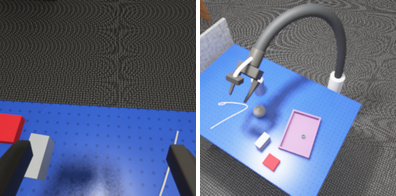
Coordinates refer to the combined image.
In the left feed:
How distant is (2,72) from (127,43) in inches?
41.41

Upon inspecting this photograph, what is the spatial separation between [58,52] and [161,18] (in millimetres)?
1038

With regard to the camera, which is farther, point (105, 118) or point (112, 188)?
point (105, 118)

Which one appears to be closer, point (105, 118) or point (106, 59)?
point (105, 118)

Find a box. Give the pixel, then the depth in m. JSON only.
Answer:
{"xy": [3, 128], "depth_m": 0.366}

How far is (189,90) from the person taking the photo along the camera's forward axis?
1.33 m

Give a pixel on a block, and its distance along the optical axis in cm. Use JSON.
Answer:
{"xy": [40, 157], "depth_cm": 31.2}

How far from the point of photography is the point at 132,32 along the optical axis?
1.61 m

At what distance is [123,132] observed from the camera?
394 millimetres

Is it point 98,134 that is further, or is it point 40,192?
point 98,134

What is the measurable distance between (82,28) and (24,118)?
1.41 m

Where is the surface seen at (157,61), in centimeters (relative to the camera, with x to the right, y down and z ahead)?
(48.0, -29.7, 145.8)

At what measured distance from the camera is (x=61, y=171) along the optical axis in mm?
352

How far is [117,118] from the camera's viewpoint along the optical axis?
0.41 m

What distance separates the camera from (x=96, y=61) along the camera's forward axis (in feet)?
4.74

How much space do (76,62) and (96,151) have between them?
1.15 metres

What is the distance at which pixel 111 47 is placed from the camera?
4.989 ft

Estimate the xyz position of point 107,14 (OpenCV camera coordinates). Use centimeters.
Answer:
(9.7, -80.1, 172.0)

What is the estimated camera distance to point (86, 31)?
160.9 cm
